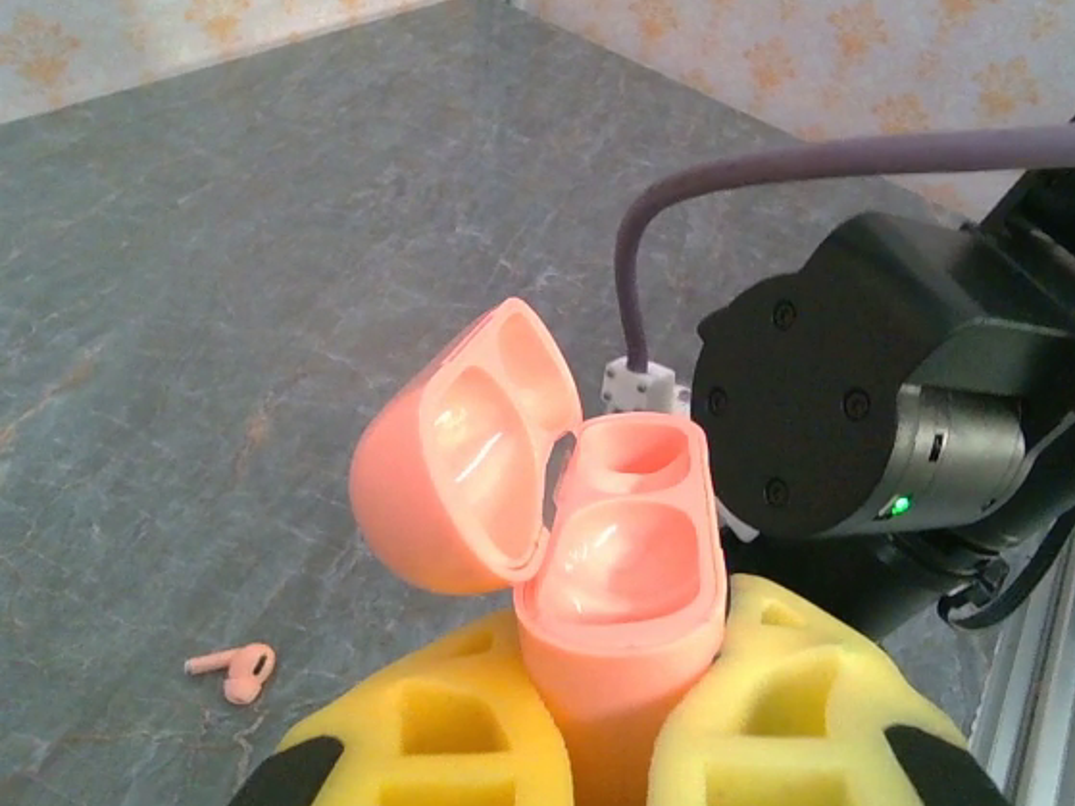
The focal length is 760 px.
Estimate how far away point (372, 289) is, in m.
0.471
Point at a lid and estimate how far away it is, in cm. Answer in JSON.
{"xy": [408, 468], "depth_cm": 6.6}
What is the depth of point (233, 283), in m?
0.452
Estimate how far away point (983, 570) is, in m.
0.219
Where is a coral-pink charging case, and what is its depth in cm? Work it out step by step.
Position in the image: (622, 587)
Endpoints: (434, 362), (691, 684)
Size in the image = sqrt((691 - 434)^2 + (684 - 362)^2) = 412 px
Actual size ≈ 4.0 cm
Depth = focal length * actual size / size in the image = 760 * 4.0 / 412 = 7.4 cm
